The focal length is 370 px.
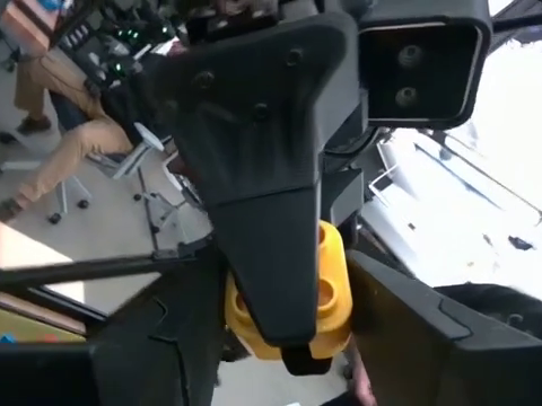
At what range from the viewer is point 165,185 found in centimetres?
388.2

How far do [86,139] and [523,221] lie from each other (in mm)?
3861

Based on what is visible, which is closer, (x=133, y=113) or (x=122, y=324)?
(x=122, y=324)

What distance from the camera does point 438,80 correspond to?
0.476 ft

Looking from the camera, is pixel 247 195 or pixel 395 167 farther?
pixel 395 167

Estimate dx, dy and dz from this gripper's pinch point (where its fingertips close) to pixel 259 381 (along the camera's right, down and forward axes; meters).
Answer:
(-0.105, 1.458, 2.880)

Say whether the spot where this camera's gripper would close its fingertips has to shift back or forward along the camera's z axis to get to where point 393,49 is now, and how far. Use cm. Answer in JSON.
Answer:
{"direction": "forward", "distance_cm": 3.1}

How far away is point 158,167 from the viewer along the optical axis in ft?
13.183

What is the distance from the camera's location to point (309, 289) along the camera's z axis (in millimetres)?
85

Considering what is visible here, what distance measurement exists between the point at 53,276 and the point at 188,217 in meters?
3.504

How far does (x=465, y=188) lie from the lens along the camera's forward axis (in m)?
4.186

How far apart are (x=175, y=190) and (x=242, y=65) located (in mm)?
4026

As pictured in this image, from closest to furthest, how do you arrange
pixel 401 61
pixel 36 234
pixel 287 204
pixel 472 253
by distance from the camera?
1. pixel 287 204
2. pixel 401 61
3. pixel 36 234
4. pixel 472 253

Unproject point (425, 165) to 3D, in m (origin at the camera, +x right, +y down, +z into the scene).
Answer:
(1.952, -0.478, 4.722)

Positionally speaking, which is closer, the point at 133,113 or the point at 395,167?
the point at 133,113

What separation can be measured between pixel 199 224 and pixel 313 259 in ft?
13.163

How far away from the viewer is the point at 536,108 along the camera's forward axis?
100.94 inches

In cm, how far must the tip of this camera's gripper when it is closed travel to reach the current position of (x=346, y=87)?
5.7

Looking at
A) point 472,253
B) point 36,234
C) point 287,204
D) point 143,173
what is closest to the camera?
point 287,204

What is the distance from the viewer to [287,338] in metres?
0.084

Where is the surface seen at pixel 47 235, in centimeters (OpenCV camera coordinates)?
(-124.4, 18.0, 197.2)

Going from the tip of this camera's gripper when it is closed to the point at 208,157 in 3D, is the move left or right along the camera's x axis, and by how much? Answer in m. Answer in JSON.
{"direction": "left", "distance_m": 0.023}

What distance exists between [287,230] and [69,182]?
2.830 m

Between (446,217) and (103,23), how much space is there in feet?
13.743

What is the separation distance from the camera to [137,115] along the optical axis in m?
1.953

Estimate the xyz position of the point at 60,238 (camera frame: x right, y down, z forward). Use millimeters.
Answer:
(-1215, 206, 2044)

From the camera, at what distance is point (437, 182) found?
14.939 ft
